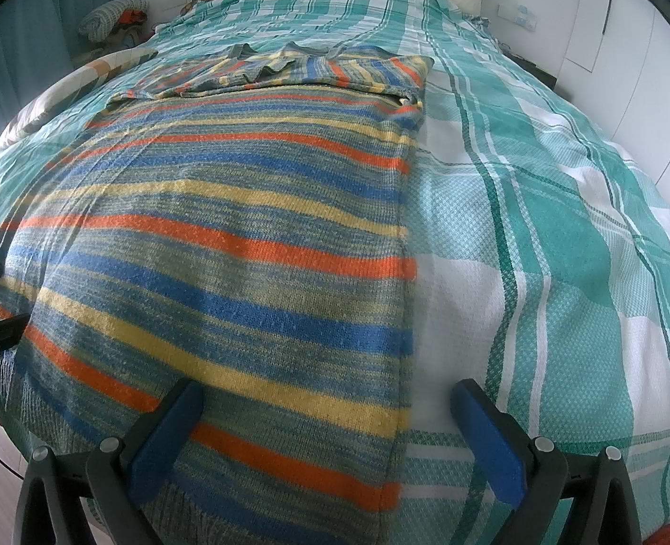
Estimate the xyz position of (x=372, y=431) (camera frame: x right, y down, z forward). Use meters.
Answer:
(0.013, 0.052, 0.085)

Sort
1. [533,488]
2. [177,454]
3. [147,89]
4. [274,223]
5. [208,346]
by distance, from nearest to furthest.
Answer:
1. [533,488]
2. [177,454]
3. [208,346]
4. [274,223]
5. [147,89]

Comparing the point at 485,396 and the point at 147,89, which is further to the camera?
the point at 147,89

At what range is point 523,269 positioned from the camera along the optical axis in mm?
120

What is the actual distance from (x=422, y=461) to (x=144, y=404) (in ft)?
0.33

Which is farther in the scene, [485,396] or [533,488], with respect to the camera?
[485,396]

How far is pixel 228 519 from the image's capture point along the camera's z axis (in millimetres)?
65

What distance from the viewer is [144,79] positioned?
0.29 meters

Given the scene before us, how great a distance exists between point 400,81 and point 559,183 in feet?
0.59

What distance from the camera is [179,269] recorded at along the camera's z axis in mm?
108

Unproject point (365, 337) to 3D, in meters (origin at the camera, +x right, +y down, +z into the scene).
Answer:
(0.011, 0.023, 0.100)

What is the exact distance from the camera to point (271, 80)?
0.23m

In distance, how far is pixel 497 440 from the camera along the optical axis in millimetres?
64

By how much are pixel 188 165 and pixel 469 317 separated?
6.47 inches

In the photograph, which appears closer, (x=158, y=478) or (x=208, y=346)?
(x=158, y=478)

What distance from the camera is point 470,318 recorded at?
0.11m

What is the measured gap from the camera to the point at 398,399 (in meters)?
0.09

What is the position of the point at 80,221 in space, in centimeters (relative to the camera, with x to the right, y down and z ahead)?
(-15.5, -3.6, 12.7)

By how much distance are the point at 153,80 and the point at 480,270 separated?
44.1 centimetres

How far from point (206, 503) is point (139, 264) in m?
0.10

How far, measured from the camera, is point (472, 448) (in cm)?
7.6

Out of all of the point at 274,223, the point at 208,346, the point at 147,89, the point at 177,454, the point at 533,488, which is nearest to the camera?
the point at 533,488

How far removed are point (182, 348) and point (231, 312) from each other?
24 mm
